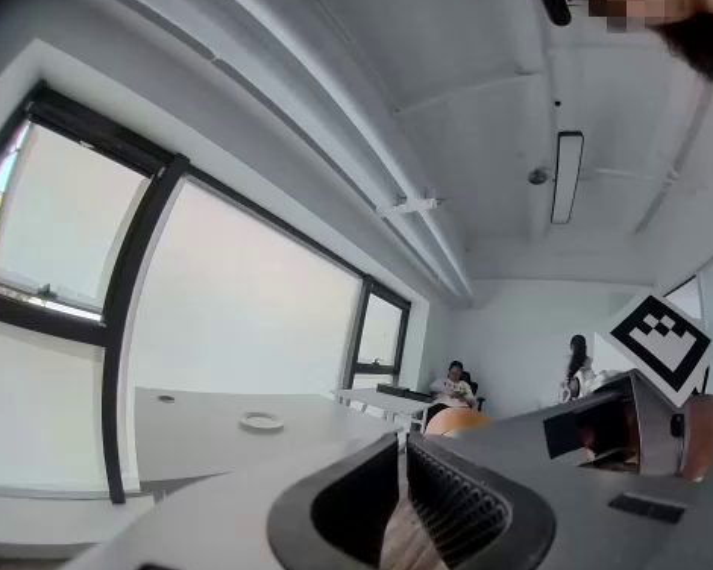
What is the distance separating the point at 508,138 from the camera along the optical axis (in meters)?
1.838

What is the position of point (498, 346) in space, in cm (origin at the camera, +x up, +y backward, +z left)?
(-85.2, -277.4, -201.1)

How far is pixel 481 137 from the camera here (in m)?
1.959

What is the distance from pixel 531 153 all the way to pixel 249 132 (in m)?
2.554

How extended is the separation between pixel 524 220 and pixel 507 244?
0.555 meters

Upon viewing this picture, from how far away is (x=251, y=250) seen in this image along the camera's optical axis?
4.733ft

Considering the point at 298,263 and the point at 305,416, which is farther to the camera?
the point at 298,263

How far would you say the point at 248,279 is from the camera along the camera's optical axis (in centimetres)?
142.3

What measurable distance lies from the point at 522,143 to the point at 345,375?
2887 millimetres

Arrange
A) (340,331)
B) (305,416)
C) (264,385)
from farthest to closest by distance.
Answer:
1. (340,331)
2. (264,385)
3. (305,416)

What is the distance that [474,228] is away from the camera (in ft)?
11.268

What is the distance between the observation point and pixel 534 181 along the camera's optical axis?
1.817 metres

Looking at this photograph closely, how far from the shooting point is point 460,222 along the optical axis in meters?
3.398

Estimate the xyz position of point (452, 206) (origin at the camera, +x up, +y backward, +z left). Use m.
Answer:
(1.188, -3.128, -1.366)

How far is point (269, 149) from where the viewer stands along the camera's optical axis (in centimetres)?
113.7

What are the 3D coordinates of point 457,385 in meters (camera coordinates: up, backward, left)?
(-1.175, -2.316, -1.155)

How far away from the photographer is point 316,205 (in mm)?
1388

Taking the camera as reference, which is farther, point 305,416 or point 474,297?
point 474,297

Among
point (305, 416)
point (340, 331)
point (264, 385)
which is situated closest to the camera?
point (305, 416)

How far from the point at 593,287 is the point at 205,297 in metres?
4.315

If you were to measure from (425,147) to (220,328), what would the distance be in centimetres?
257.5

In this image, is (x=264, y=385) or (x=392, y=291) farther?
(x=392, y=291)

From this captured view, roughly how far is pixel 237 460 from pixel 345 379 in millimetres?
1566
